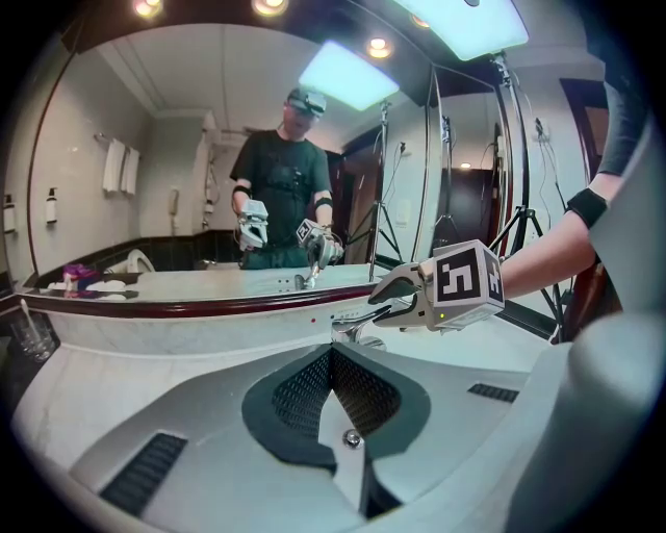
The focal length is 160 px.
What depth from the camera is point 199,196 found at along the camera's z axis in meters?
1.313

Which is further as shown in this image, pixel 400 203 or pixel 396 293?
pixel 400 203

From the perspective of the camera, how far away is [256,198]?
744 mm

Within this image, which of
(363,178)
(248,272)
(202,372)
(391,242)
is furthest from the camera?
(363,178)

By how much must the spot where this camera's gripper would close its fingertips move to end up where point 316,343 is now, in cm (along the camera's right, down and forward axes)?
(-4.2, 14.6, 25.9)

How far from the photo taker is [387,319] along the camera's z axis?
0.232m

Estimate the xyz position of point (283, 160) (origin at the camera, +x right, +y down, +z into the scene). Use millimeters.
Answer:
(-250, -551, 731)

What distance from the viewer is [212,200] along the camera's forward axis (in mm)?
1639

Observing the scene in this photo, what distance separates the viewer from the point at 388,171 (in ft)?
3.356

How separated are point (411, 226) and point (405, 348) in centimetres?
80.2

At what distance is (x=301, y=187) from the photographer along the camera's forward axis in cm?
82.1

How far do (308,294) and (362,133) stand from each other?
1.917 meters

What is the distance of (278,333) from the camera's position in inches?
13.03

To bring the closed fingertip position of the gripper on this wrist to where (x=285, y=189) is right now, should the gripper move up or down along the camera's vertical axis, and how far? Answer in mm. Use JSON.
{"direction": "up", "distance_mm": 453}

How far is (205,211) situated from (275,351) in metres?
2.103

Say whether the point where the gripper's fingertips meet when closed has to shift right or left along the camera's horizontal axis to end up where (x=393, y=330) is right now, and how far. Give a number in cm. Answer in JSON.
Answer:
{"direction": "right", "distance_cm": 18.6}

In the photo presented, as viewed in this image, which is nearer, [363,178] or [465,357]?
[465,357]

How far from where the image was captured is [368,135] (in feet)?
4.562

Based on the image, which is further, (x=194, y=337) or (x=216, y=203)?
(x=216, y=203)

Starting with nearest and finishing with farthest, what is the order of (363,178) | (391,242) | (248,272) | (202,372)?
1. (202,372)
2. (248,272)
3. (391,242)
4. (363,178)

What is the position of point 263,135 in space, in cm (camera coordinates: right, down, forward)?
(-36.0, -69.4, 67.0)

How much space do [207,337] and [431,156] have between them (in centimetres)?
130.2

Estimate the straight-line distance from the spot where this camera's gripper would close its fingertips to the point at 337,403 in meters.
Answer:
0.235

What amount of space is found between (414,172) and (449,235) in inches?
18.60

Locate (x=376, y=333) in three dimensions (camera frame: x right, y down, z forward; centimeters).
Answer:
(13.2, 20.2, 42.1)

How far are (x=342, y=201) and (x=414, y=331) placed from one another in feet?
5.820

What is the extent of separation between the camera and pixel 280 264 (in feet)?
2.930
